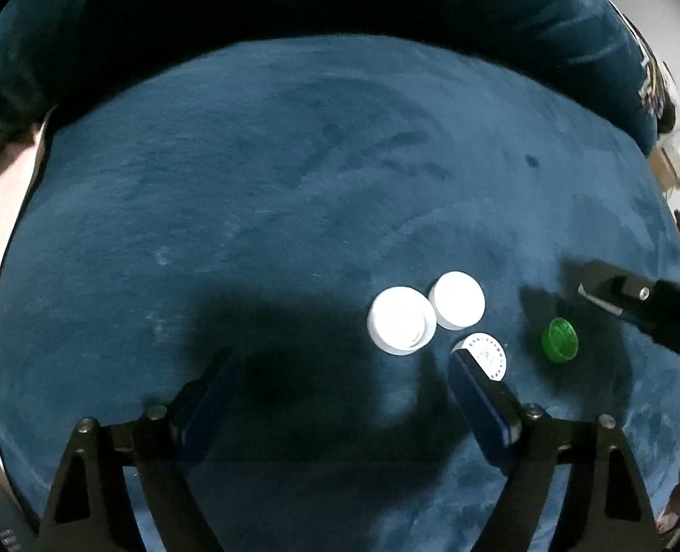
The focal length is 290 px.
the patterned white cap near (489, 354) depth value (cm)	12.6
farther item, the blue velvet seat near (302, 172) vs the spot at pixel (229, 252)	blue velvet seat near (302, 172)
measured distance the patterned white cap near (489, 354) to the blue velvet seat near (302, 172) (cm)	14.8
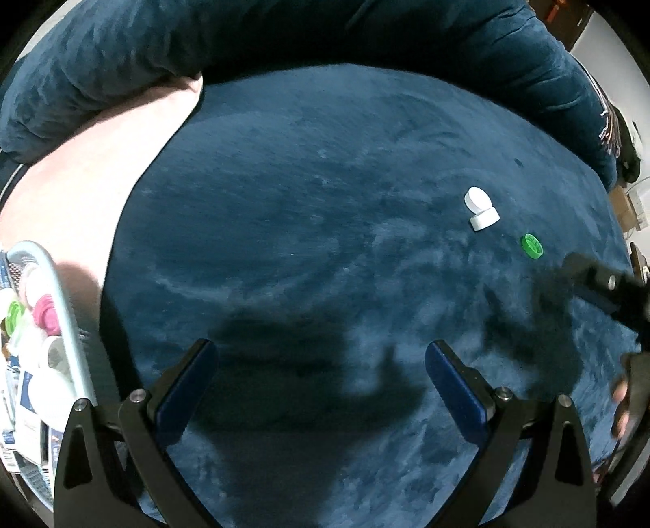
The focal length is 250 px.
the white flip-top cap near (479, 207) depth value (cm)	20.7
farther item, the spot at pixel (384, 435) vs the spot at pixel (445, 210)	spot at pixel (445, 210)
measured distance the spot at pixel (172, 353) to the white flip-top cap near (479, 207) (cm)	29.5
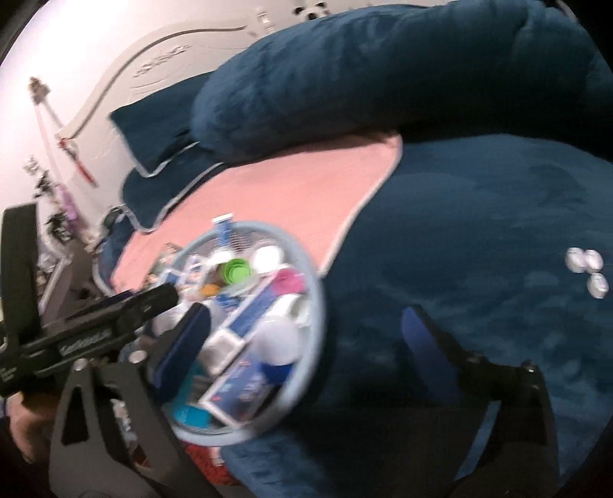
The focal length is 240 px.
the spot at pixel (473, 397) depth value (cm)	4.8
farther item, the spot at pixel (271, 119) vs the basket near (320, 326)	spot at pixel (271, 119)
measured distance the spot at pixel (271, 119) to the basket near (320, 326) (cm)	45.0
